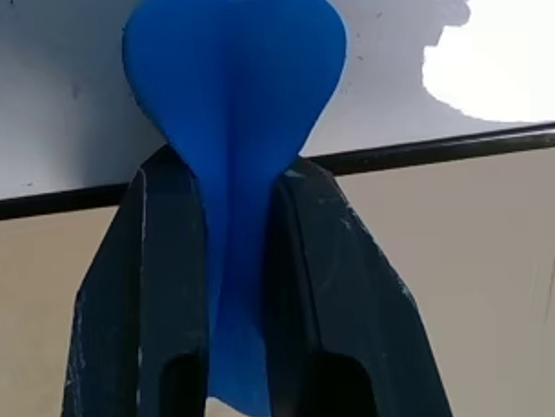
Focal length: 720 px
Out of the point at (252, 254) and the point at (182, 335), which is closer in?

the point at (182, 335)

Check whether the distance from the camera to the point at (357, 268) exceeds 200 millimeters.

no

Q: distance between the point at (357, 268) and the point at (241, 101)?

roughly 29 millimeters

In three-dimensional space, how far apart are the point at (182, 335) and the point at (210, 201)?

roughly 29 millimeters

